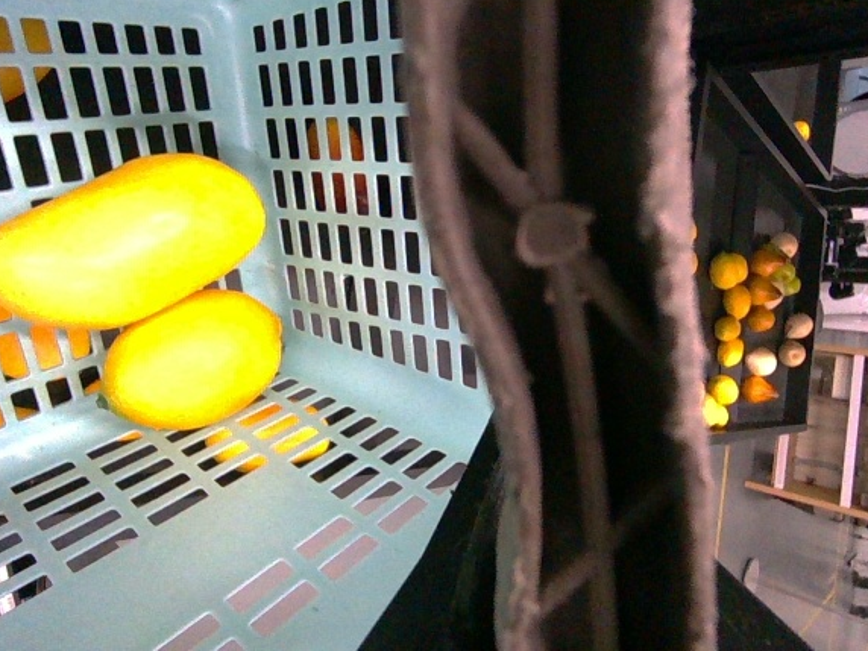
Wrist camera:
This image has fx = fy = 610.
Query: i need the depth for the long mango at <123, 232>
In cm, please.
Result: 23.8
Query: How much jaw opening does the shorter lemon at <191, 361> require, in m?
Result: 0.060
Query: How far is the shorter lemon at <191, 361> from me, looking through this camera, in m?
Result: 0.278
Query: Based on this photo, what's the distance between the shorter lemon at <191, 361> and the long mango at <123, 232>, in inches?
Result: 2.7
